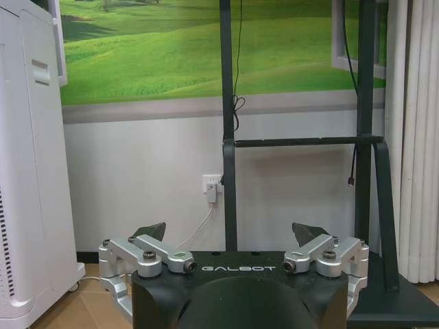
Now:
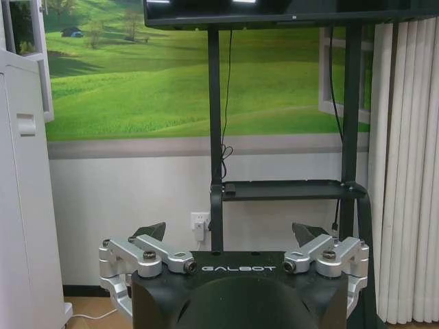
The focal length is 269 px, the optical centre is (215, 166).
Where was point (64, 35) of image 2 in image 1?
[78, 0]
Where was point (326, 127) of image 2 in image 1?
[340, 83]
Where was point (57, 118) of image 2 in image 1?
[70, 82]
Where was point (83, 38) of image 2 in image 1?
[96, 2]
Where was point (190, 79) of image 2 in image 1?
[201, 38]
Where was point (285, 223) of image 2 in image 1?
[299, 185]
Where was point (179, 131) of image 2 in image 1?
[190, 92]
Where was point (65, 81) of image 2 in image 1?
[78, 45]
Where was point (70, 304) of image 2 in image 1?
[82, 264]
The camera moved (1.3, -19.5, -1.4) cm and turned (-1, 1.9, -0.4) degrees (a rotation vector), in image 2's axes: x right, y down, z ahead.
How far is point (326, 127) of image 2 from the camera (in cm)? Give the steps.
Match in image 1: (340, 83)
Lens distortion: small
Without the rotation = (340, 83) rotated by (1, -1.9, 0.4) degrees = (331, 80)
Shift in y = 80 - 127 = -47 px
Pixels from centre = 80 - 166 = -86 px
Depth = (focal length * move down - pixels from centre * move ahead) / shift = (269 * (-19.5) - (-86) * (-1.4)) / (-47) = (-5245.5 - 120.4) / (-47) = -5365.9 / (-47) = 114.2 cm
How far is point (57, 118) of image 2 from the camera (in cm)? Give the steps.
Match in image 1: (70, 82)
Lens distortion: small
Without the rotation = (70, 82) rotated by (1, -1.9, 0.4) degrees = (58, 74)
Shift in y = 74 - 118 = -44 px
Pixels from centre = 74 - 166 = -92 px
Depth = (focal length * move down - pixels from centre * move ahead) / shift = (269 * (-19.5) - (-92) * (-1.4)) / (-44) = (-5245.5 - 128.8) / (-44) = -5374.3 / (-44) = 122.1 cm
